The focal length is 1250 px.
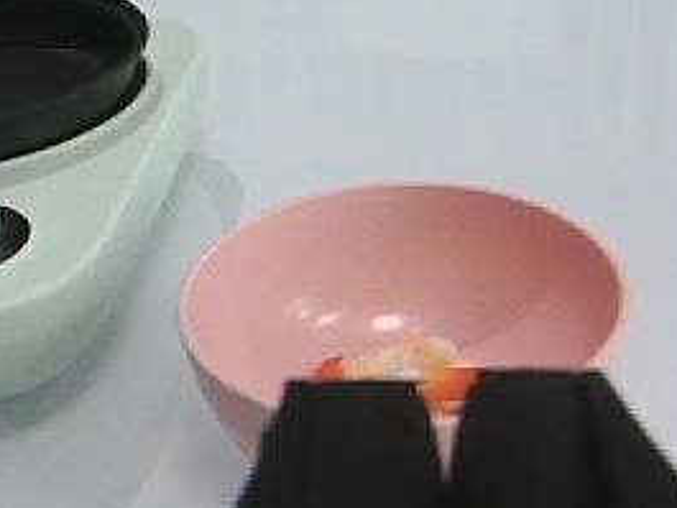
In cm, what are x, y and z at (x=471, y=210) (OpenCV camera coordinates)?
(4.5, -1.5, 42.2)

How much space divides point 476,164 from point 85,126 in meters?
0.187

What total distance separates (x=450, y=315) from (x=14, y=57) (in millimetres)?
248

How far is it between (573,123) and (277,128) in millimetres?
145

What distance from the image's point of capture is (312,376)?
405 millimetres

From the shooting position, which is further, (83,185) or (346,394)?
(83,185)

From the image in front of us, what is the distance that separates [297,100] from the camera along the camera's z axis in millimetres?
641

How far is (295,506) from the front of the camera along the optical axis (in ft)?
0.301

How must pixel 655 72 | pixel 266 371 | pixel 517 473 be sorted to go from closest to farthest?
1. pixel 517 473
2. pixel 266 371
3. pixel 655 72

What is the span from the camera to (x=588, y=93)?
63.8 cm

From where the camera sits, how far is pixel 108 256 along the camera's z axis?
408 mm

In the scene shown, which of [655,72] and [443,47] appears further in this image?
[443,47]

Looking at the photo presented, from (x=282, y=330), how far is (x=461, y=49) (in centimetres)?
33.3

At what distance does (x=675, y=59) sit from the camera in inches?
26.41

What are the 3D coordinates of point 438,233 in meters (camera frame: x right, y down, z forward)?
(0.034, -0.007, 0.425)

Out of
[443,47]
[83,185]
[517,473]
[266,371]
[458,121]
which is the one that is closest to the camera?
[517,473]

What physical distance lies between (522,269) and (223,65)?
1.057 ft

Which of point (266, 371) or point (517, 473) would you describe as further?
point (266, 371)

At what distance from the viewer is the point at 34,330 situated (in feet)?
1.265

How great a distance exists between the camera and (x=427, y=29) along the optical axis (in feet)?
2.383

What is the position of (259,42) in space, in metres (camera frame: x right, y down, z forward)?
(-0.045, -0.121, 0.714)

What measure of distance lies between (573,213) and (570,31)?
219 mm

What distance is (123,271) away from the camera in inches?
16.70
